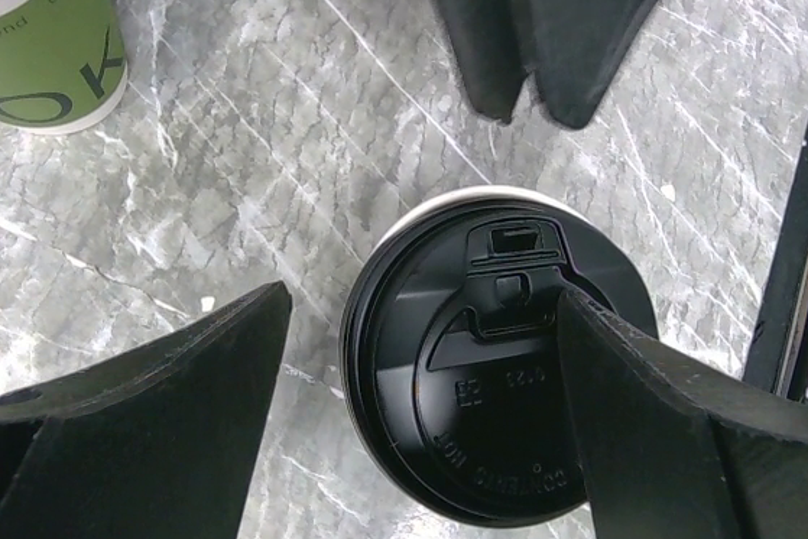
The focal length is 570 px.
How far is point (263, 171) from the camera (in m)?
0.27
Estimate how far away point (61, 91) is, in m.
0.21
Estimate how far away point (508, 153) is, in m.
0.30
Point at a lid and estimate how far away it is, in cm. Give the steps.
Pixel: (450, 350)
Opposite edges: (423, 502), (549, 204)
Size in pixels = √((549 - 423)² + (502 - 204)²) = 324 px
Actual size ≈ 8.4 cm
Distance = focal length × actual size / size in pixels = 570 × 8.4 / 324 = 14.8 cm
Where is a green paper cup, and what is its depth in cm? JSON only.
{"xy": [55, 64], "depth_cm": 20.0}
